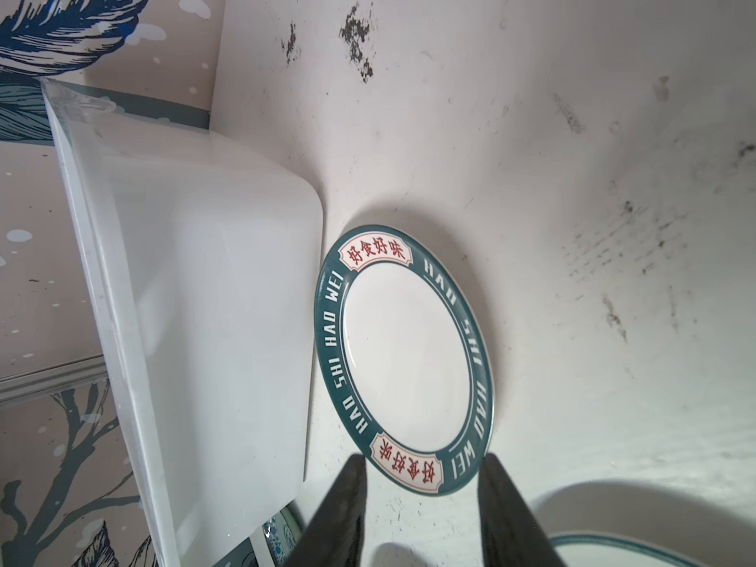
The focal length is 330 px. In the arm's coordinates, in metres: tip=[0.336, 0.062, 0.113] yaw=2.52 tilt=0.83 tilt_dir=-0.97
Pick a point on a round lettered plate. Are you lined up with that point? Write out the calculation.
Round lettered plate: pixel (402, 356)
Where the gripper would land if it went straight down: (561, 360)
Offset right in the image: about -0.115 m
Offset up in the image: about -0.032 m
Image right, in the arm's axes = (cos(yaw), sin(yaw)) = (cos(2.52), sin(2.52)) = (-0.813, 0.582)
Image up, in the arm's axes = (-sin(yaw), cos(yaw)) = (-0.582, -0.813)
Move = offset right * image right + offset up * image up = -0.115 * (-0.813, 0.582) + (-0.032) * (-0.582, -0.813) = (0.112, -0.041) m
Target = tip + move = (0.336, 0.062) + (0.112, -0.041) = (0.448, 0.021) m
Distance to move = sqrt(0.112^2 + (-0.041)^2) = 0.119 m
Lined up (within 0.02 m)? 0.119 >= 0.02, so no
